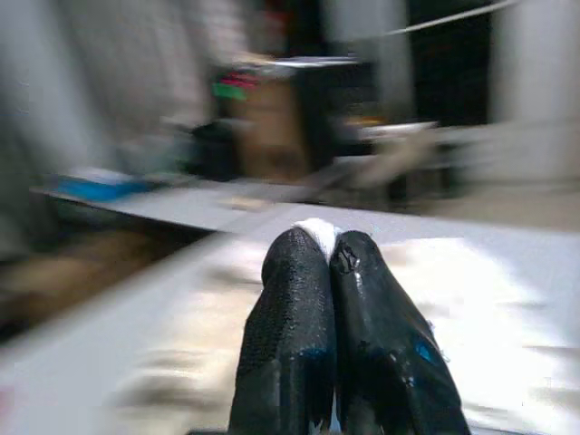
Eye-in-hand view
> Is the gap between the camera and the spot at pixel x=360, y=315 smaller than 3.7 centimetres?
no
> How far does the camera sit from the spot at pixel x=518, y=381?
36.8 centimetres
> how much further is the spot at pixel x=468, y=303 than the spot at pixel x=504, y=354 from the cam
7.2 centimetres
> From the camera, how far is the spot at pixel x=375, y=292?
6.8 centimetres
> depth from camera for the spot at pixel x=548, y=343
41.7 centimetres
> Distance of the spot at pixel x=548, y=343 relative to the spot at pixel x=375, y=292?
46.6 centimetres
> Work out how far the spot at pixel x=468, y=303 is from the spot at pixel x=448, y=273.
5.8 centimetres
